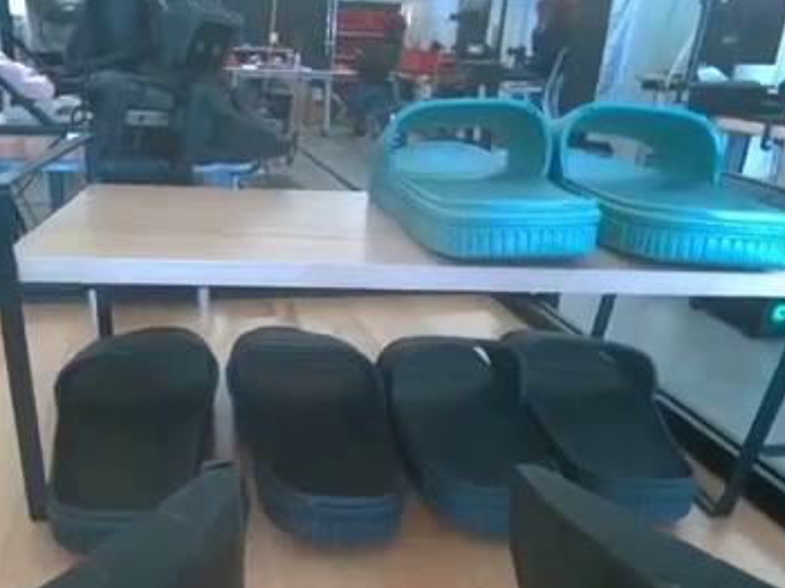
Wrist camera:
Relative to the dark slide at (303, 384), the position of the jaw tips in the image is lower.
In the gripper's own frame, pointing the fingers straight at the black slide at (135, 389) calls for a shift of 12 cm to the left and 10 cm down.
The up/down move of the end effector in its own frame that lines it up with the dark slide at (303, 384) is 12 cm down.
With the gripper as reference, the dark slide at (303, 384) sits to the left.
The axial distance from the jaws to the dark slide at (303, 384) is 39 cm.
